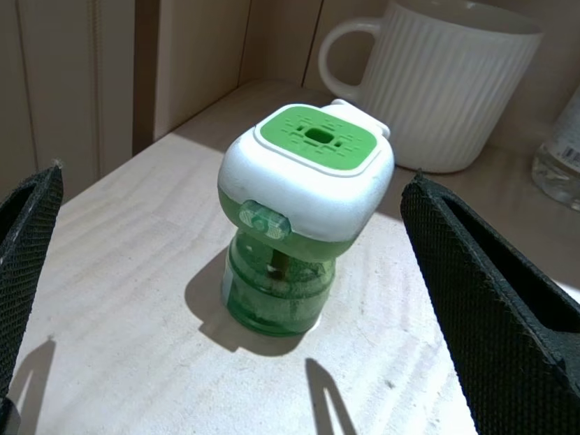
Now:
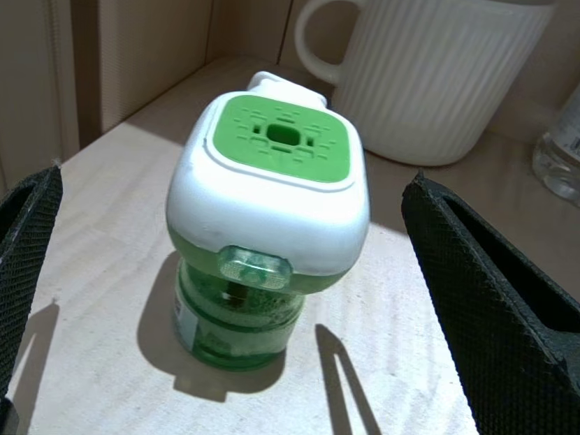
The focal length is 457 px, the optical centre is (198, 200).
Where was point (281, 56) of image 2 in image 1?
[305, 80]
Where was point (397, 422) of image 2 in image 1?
[409, 364]
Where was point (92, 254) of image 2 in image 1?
[153, 233]
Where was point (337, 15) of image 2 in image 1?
[356, 44]
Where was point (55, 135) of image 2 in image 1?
[93, 153]
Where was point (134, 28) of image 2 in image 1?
[184, 54]
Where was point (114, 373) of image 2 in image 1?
[178, 319]
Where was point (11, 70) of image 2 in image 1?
[55, 94]
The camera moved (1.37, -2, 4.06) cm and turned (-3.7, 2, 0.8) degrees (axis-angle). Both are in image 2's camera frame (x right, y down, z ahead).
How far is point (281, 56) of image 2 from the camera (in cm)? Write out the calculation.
Match in image 1: (305, 80)
Lens distortion: small
Corrected for the turn = (305, 80) rotated by (3.7, -2, -0.8) degrees = (288, 48)
Parallax in y = 48 - 56 = -8 px, too small to triangulate
Depth ≈ 36.2 cm
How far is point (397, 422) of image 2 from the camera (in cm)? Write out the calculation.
Match in image 1: (409, 364)
Lens distortion: small
Corrected for the turn = (409, 364) rotated by (3.7, -2, -0.8) degrees = (388, 326)
Parallax in y = 326 - 422 = -96 px
Pixels from centre = 326 - 200 = 126 px
Depth = (focal length * move down - pixels from centre * move ahead) / parallax = (457 * (-2) - 126 * 4.06) / (-96) = (-914 - 511.56) / (-96) = -1425.56 / (-96) = 14.8 cm
